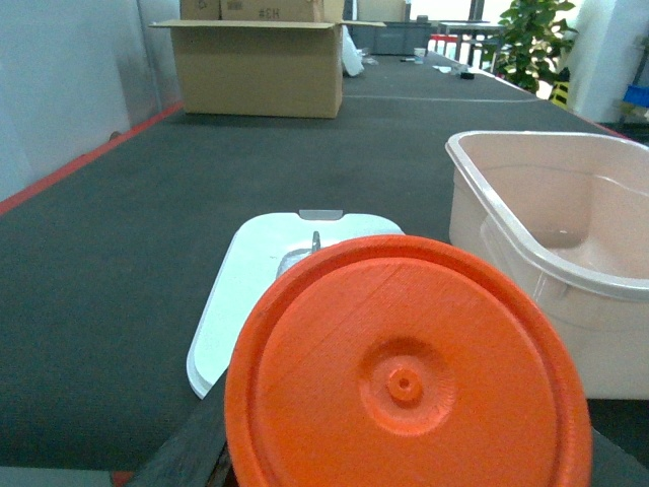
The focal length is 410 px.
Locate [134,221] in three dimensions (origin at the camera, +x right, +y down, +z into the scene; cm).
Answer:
(-30.5, -5.1, 62.8)

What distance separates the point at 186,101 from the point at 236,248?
876 mm

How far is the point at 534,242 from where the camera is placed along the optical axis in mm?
278

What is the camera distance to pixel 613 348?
28.8 cm

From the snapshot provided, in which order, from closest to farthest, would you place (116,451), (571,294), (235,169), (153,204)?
(571,294) < (116,451) < (153,204) < (235,169)

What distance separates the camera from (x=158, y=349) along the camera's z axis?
0.40 meters

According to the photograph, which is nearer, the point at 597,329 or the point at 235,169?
the point at 597,329

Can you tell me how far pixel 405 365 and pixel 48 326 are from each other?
0.48 metres

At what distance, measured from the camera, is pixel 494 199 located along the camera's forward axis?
0.34m

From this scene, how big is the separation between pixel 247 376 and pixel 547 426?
4.6cm

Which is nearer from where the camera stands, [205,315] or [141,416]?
[141,416]

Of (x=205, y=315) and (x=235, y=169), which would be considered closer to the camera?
(x=205, y=315)

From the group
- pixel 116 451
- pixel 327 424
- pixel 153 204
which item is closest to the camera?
pixel 327 424

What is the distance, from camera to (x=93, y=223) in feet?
2.04

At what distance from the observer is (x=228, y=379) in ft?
0.21

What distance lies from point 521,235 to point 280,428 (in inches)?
10.58

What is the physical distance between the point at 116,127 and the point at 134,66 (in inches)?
8.09

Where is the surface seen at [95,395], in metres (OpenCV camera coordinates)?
(-0.206, 0.121, 0.354)

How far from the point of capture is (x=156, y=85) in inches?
49.11

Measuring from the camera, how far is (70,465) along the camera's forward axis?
1.089 feet

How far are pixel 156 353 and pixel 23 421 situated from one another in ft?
0.36

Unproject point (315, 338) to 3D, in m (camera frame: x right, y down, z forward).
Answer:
(-0.003, 0.013, 0.064)

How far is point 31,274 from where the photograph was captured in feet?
1.65
